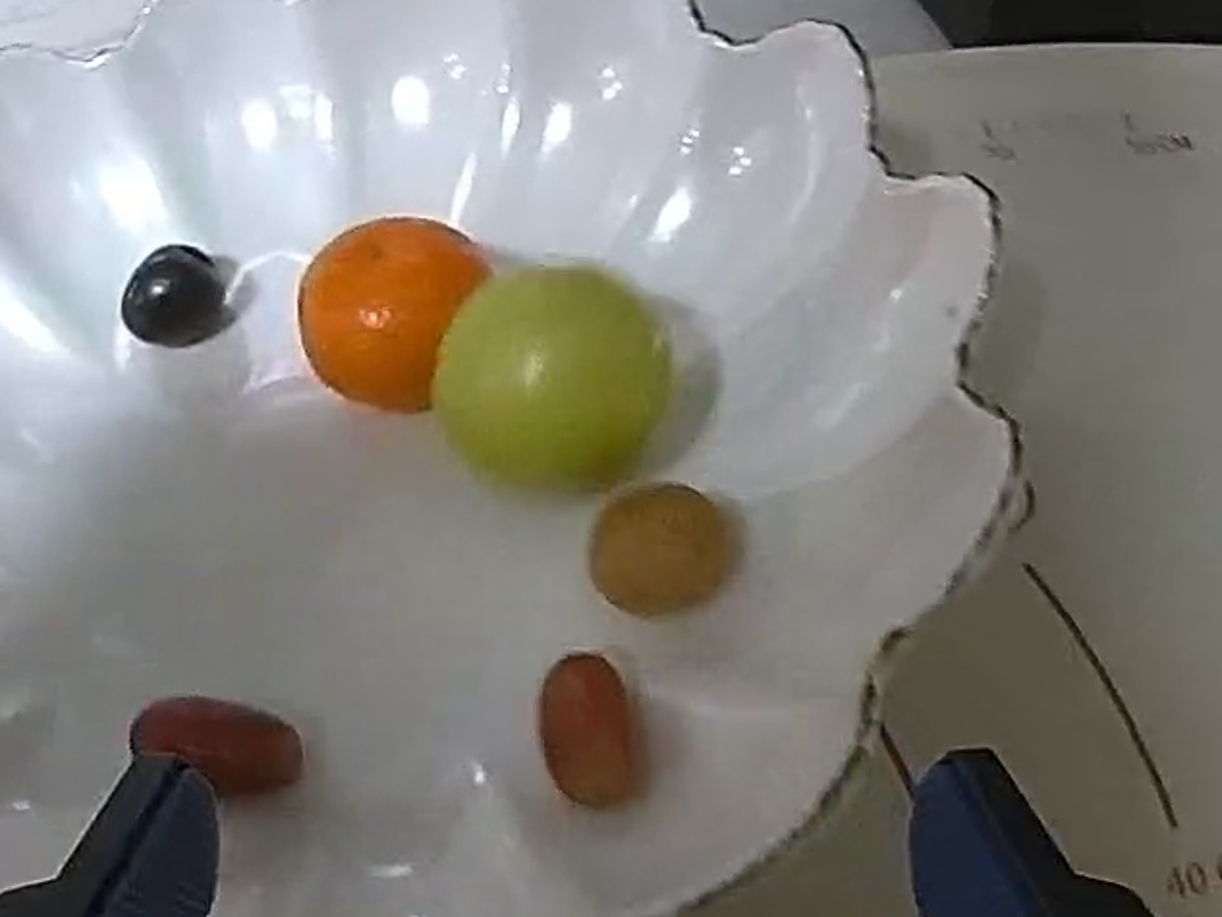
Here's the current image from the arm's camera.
Would the mandarin at <392, 311> have to shift left in the image to move horizontally toward the dark grape at <172, 296>?

yes

If I add a logo on one half, which half makes it overlap the mandarin at <392, 311>, right or left?

left

If the dark grape at <172, 296> and the small brownish fruit at <659, 547> traded places, would the small brownish fruit at <659, 547> then be on the right or left of the dark grape at <172, 296> in the photo?

left

